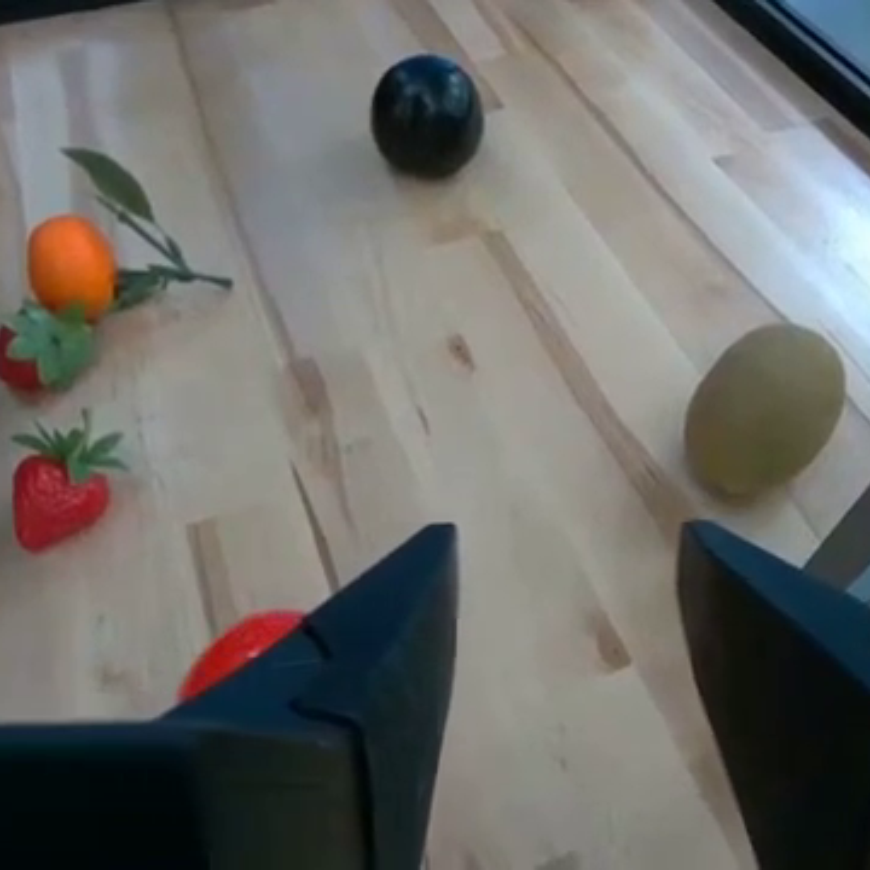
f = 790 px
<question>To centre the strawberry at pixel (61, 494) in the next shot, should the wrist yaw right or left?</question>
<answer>left</answer>
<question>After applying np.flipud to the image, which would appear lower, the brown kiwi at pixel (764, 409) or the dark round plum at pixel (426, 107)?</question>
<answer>the dark round plum</answer>
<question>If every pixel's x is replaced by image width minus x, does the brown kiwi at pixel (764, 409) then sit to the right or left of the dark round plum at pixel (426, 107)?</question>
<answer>left</answer>
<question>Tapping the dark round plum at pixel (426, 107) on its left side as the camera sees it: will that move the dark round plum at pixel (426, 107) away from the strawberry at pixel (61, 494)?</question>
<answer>yes</answer>
